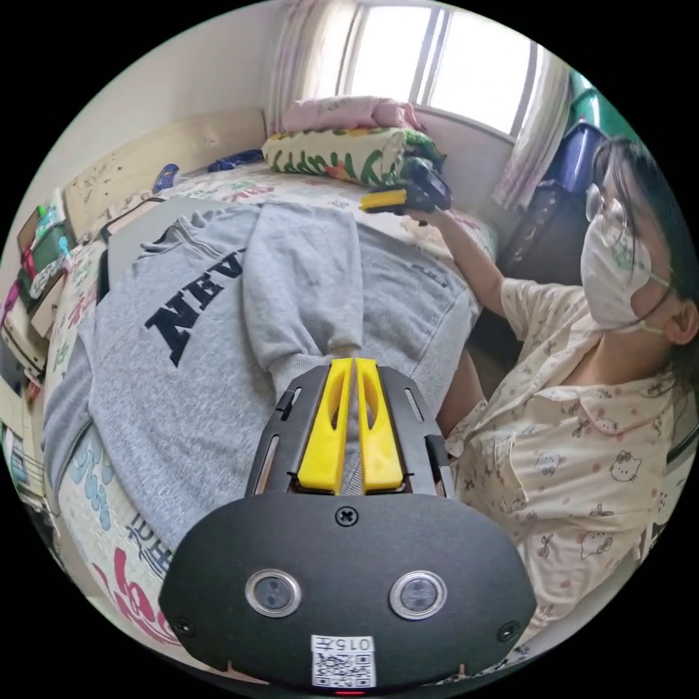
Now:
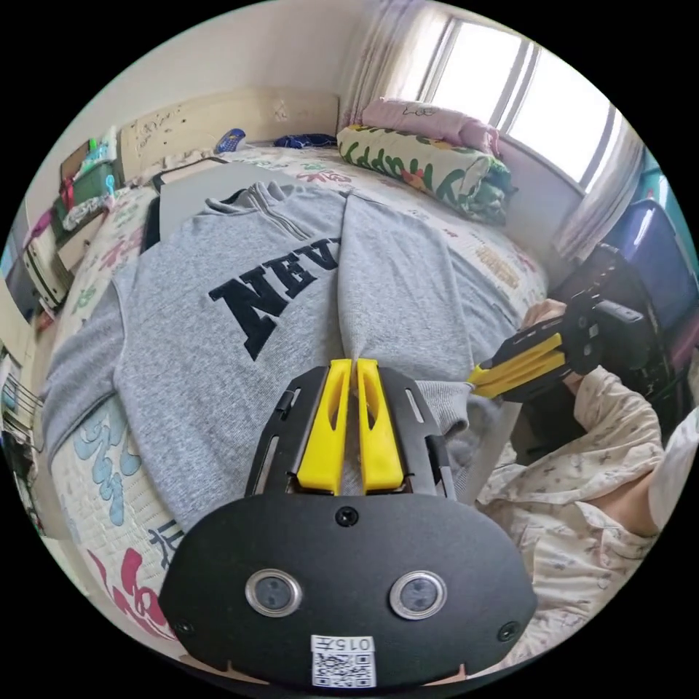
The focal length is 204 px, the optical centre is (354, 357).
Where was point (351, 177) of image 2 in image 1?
[274, 186]
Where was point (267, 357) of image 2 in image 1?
[184, 362]
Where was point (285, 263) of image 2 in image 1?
[200, 283]
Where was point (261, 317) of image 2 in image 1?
[180, 332]
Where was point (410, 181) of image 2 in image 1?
[335, 174]
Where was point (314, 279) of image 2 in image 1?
[221, 289]
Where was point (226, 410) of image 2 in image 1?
[159, 411]
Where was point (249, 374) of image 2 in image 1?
[173, 379]
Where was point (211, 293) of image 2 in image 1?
[146, 323]
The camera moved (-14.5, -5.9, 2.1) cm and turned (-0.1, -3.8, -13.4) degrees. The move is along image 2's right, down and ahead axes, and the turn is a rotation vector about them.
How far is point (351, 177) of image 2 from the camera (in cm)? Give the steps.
In image 1: (274, 186)
Lens distortion: too large to triangulate
Depth ≈ 90.9 cm
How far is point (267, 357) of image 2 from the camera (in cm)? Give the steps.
In image 1: (184, 362)
Lens distortion: too large to triangulate
Depth ≈ 28.7 cm
